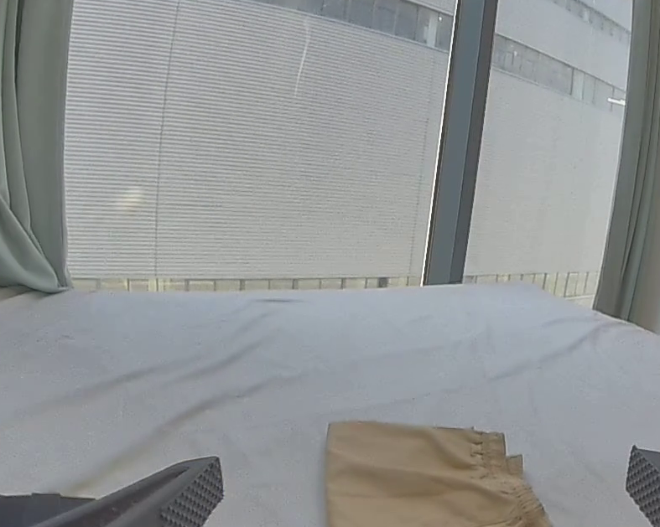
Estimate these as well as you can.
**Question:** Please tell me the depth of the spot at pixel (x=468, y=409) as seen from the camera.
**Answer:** Roughly 70.5 cm

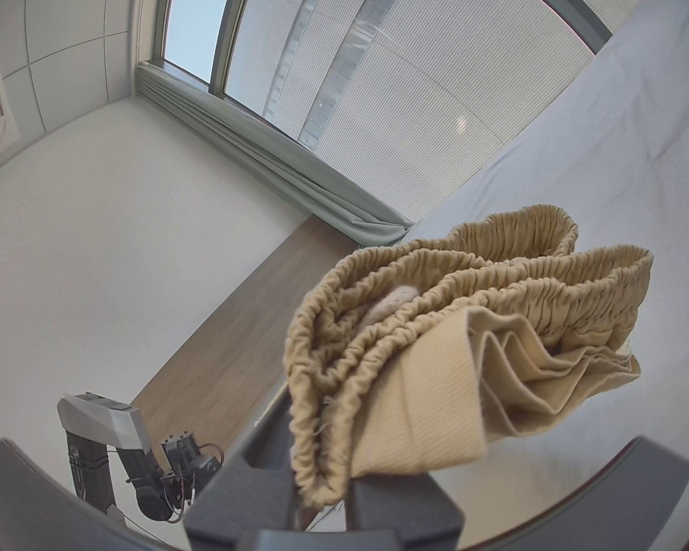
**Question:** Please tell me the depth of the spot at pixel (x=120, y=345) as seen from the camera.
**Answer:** Roughly 66.0 cm

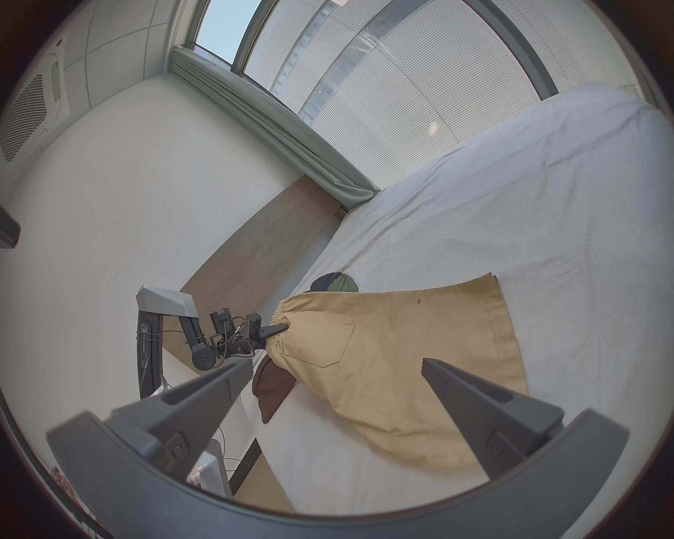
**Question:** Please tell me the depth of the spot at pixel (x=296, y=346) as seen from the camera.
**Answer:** Roughly 33.2 cm

